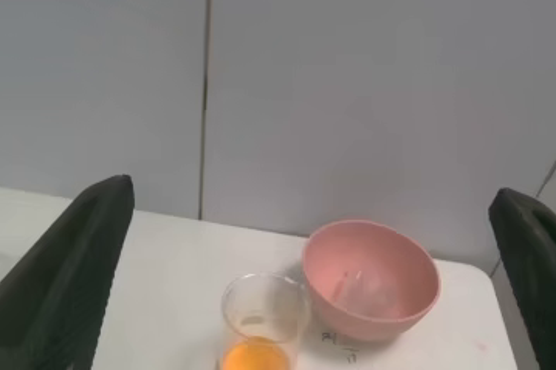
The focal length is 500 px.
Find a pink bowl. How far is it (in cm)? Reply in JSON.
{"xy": [350, 246], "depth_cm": 59.7}
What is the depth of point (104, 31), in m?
0.521
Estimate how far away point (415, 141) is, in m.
0.563
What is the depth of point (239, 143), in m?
0.589
